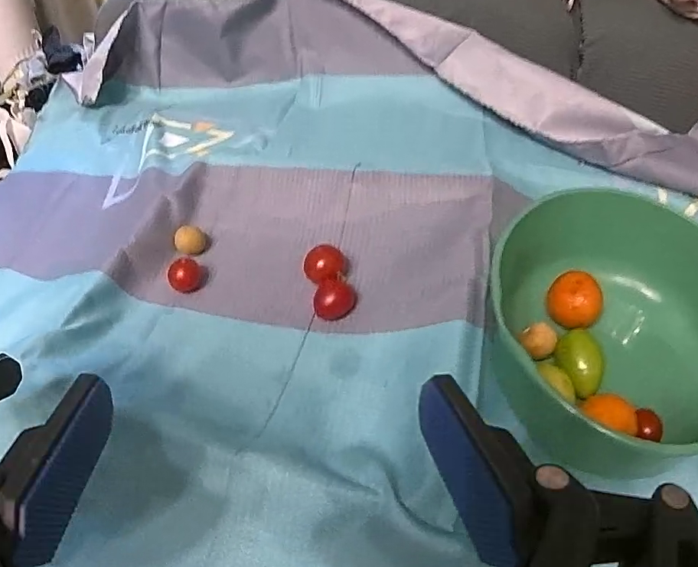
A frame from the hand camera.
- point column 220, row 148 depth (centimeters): 51.2
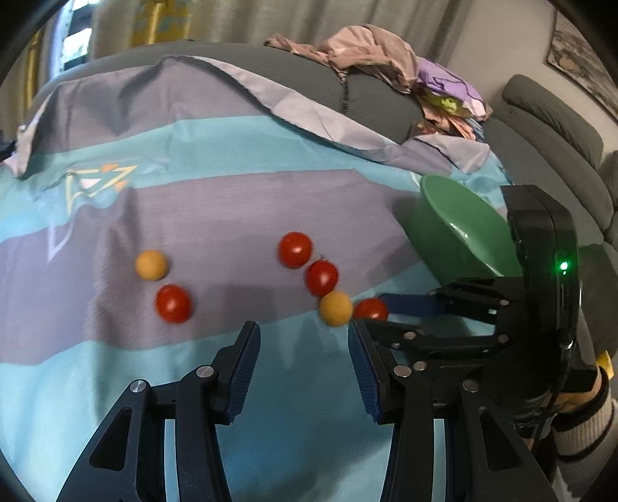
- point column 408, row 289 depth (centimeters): 20.6
